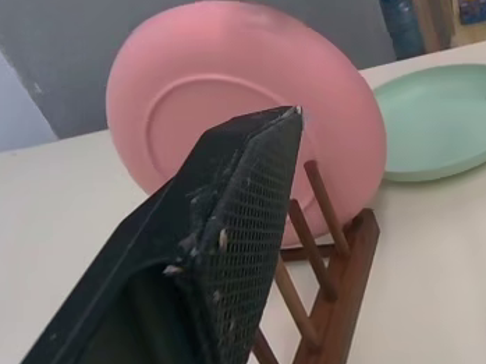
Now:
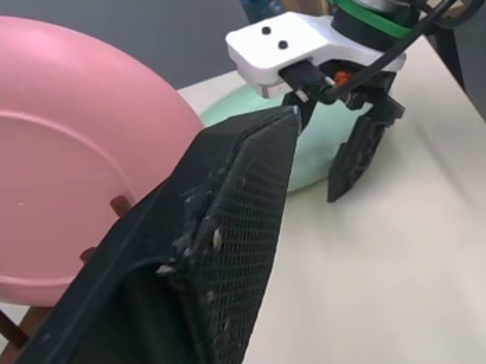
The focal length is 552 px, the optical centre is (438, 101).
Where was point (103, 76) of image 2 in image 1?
[312, 58]
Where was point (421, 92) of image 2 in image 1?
out of view
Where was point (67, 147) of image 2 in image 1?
hidden
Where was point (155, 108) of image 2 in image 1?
[346, 89]
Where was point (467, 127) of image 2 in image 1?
out of view
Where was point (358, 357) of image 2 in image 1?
out of view
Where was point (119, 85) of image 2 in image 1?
[322, 67]
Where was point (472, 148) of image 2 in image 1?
out of view
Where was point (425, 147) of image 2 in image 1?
out of view
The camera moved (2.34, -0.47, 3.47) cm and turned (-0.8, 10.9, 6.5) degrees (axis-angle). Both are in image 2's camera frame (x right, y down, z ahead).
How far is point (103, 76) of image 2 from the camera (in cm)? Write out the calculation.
Same point in image 1: (312, 58)
Lens distortion: small
Without the rotation = (312, 58) rotated by (0.8, -10.9, -6.5) degrees = (190, 69)
Disparity in x = 190 - 103 = 87 px
Pixels from centre = 190 - 438 = -248 px
Depth = (focal length * move right - pixels from centre * move ahead) / disparity = (552 * 2.34 - (-248) * 3.47) / 87 = (1291.68 - (-860.56)) / 87 = 2152.24 / 87 = 24.7 cm
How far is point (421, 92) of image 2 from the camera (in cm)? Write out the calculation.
Same point in image 1: out of view, so can't triangulate
Depth by eye: about 47.4 cm
